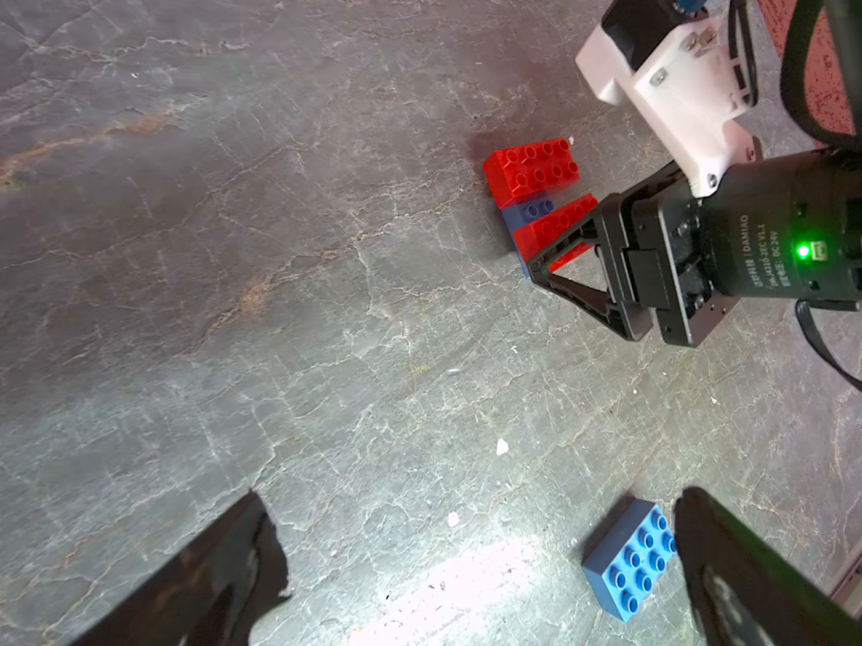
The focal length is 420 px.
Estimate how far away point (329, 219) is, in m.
0.247
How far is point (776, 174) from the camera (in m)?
0.166
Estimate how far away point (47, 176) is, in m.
0.192
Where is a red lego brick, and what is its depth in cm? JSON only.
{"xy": [524, 170], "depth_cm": 27.5}
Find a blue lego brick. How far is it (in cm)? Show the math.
Position in the image: (635, 552)
Opposite edges: (599, 601), (665, 517)
Size in the image = sqrt((665 - 599)^2 + (601 - 517)^2) = 107 px
True size: about 6.7 cm
Distance = focal length * true size / size in the image = 420 * 6.7 / 107 = 26.3 cm
